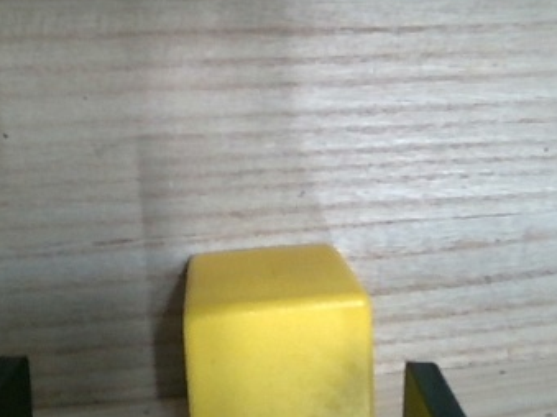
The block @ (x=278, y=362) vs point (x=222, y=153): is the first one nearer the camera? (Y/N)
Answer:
Y
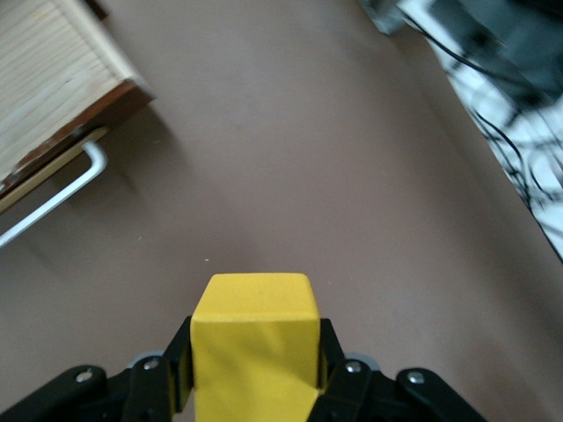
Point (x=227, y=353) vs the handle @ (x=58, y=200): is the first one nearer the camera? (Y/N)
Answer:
Y
